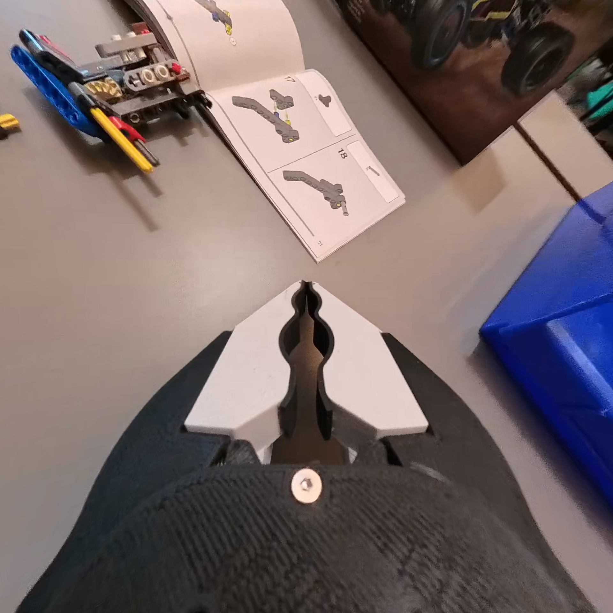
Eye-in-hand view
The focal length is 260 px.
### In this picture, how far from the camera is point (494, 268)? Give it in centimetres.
approximately 22 cm

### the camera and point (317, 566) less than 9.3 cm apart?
yep

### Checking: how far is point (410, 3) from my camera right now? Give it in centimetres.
approximately 21 cm

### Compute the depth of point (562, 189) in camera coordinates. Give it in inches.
approximately 12 in

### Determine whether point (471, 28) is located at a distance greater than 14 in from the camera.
nope

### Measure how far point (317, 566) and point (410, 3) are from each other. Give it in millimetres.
approximately 342 mm

